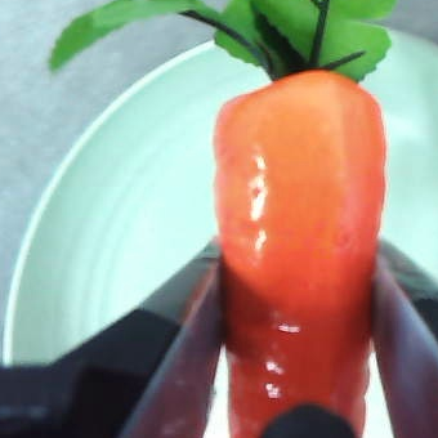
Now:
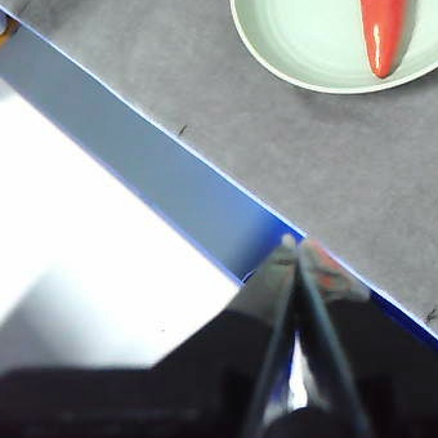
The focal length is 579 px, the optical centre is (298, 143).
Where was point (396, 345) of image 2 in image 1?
on the gripper
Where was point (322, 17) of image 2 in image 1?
hidden
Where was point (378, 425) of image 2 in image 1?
on the gripper
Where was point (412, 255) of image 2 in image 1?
out of view
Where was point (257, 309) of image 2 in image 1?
on the gripper
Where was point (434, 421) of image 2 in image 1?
on the gripper
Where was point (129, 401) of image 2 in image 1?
on the gripper
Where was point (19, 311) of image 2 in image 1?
out of view
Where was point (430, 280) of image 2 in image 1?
out of view
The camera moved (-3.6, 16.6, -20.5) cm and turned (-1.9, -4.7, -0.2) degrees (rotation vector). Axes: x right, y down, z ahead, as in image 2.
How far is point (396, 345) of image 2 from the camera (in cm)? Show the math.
Match in image 1: it moves with the camera, so can't triangulate
Estimated depth ≈ 8.6 cm
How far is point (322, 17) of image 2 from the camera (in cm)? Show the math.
Match in image 1: hidden, so can't triangulate
Estimated depth ≈ 41.7 cm
